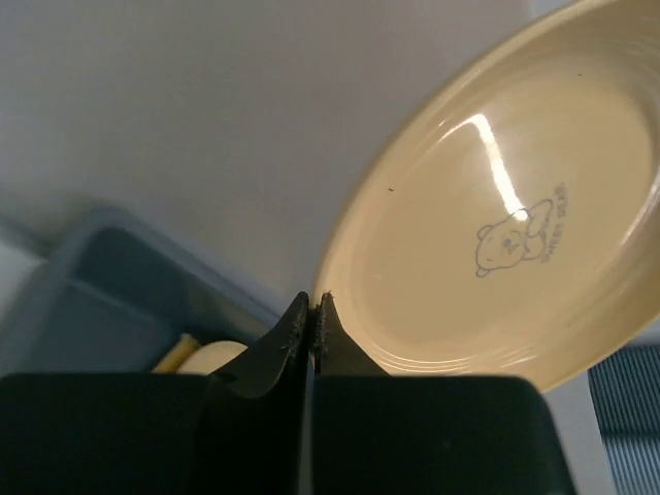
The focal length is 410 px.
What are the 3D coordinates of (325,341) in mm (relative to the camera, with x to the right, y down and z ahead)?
(-1, 21, 95)

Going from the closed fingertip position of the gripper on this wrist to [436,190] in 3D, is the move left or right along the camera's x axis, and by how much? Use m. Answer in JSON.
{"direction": "right", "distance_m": 0.043}

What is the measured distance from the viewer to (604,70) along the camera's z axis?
13.7 centimetres

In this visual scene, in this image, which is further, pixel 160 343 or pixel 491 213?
pixel 160 343

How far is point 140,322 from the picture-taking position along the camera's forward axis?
0.561 metres

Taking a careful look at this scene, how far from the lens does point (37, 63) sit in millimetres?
276

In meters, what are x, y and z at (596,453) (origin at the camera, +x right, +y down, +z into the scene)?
(0.456, 0.345, 0.685)

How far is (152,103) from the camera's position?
30.2 centimetres

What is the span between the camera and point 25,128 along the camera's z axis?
0.325 meters

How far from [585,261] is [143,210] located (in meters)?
0.384

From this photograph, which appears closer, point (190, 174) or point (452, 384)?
point (452, 384)

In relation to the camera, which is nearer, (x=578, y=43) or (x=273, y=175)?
(x=578, y=43)

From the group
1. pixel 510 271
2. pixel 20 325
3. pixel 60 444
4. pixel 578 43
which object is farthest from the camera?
pixel 20 325

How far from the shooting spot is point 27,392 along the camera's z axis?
3.3 cm

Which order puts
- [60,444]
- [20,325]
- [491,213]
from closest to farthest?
[60,444], [491,213], [20,325]

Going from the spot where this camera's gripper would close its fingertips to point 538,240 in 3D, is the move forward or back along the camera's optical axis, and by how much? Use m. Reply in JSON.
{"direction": "forward", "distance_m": 0.025}

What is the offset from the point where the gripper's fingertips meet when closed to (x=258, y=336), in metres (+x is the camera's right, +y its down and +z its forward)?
(-0.105, 0.115, 0.477)

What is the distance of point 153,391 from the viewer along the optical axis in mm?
33

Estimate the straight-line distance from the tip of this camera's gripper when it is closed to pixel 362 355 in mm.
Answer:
64

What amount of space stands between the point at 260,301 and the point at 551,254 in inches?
17.07

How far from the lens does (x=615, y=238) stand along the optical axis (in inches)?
7.58

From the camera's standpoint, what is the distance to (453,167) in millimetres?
138

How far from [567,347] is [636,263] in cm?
5.3

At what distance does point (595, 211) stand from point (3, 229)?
53.3 cm

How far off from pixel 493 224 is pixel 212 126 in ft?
0.792

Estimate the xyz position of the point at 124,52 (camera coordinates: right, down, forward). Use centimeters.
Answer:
(-13.8, -13.3, 26.8)

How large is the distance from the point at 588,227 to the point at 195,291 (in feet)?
1.425
